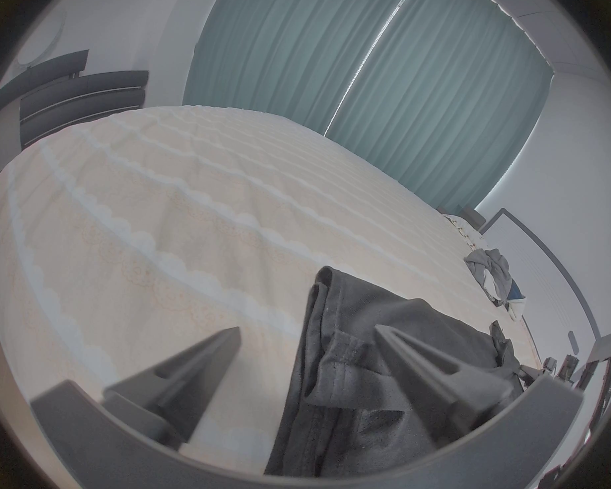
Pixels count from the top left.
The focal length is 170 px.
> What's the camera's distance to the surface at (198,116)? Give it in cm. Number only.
34.6
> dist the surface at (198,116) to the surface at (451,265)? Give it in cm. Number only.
80.0
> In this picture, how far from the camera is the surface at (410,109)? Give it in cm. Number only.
103.4
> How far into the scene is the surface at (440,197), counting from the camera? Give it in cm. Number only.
142.1
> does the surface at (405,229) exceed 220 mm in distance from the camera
yes
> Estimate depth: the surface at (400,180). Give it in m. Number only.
1.417
